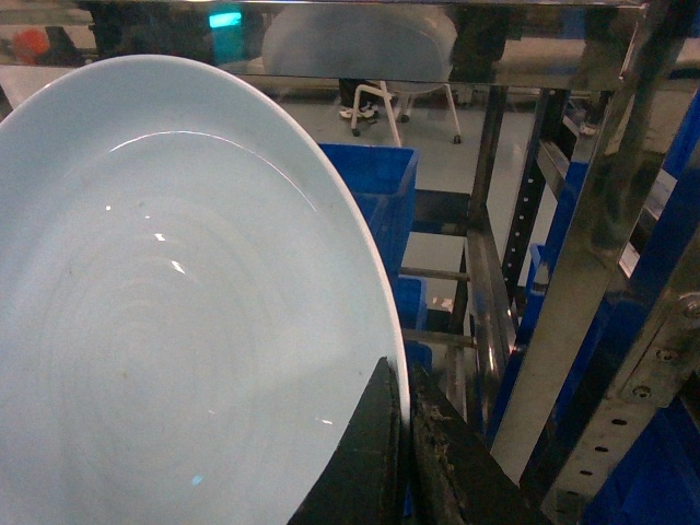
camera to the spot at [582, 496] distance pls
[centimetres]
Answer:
About 50.6 centimetres
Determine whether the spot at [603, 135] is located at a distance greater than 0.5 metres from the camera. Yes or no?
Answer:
No
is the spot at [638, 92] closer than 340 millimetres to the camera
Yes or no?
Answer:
Yes
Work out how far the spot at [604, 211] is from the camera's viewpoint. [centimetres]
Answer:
About 25.8 centimetres
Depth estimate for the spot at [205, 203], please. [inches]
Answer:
About 5.0 inches
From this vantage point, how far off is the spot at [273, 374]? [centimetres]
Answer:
About 11.7 centimetres
